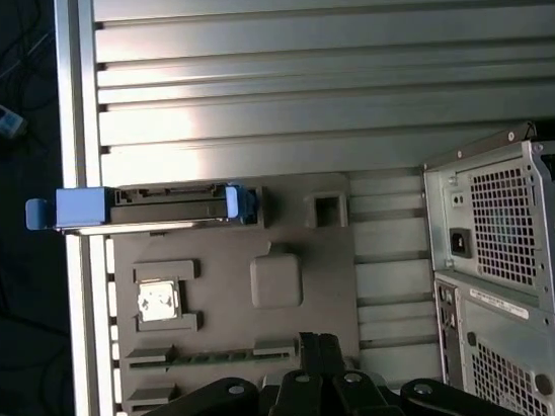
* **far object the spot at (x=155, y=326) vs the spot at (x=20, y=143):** the spot at (x=20, y=143)
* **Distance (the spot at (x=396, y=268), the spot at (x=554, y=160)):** 0.190 m
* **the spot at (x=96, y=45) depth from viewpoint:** 0.382 m
